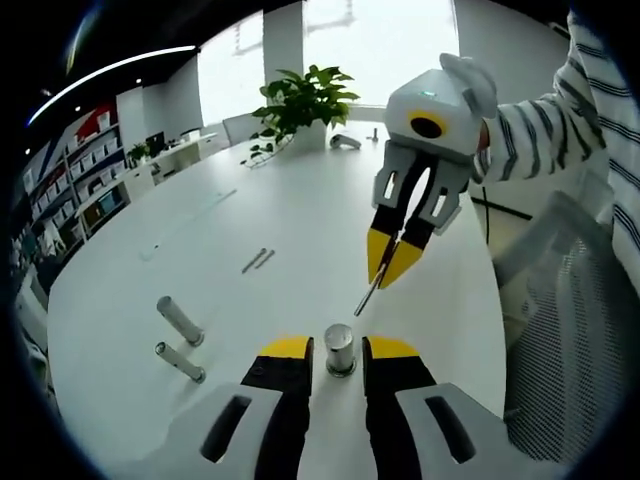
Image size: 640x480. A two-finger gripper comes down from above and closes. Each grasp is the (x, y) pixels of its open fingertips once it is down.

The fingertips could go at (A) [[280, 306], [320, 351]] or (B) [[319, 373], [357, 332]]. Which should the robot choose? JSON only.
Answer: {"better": "B", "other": "finger_hits_object"}

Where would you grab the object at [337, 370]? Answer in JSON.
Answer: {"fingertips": [[313, 353], [365, 351]]}

